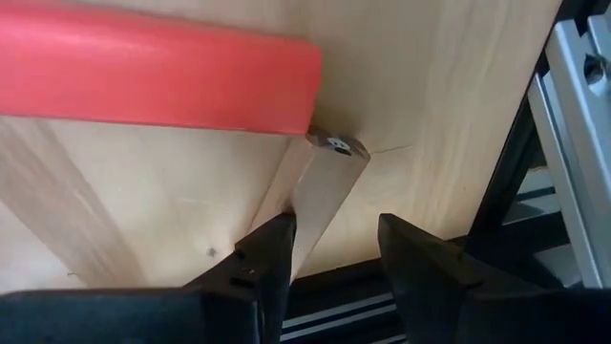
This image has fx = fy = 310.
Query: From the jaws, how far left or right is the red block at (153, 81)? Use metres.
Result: 0.046 metres to the left
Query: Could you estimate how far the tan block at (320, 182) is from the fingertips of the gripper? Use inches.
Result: 0.8 inches
